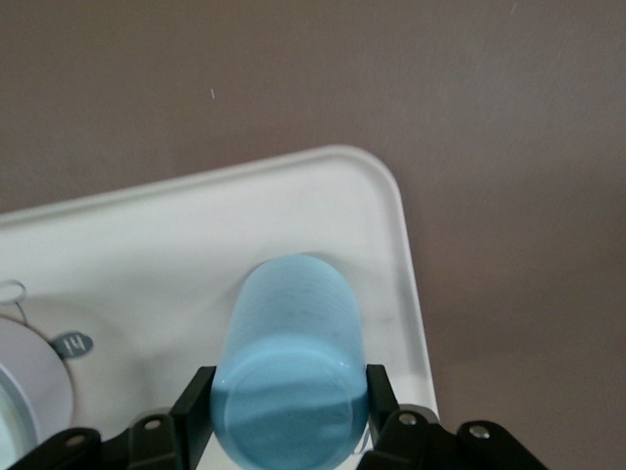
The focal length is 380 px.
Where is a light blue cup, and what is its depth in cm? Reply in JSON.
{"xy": [290, 389], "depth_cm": 12.8}
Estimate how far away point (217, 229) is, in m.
0.211
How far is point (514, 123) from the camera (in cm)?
21.4
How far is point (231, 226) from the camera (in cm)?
21.2
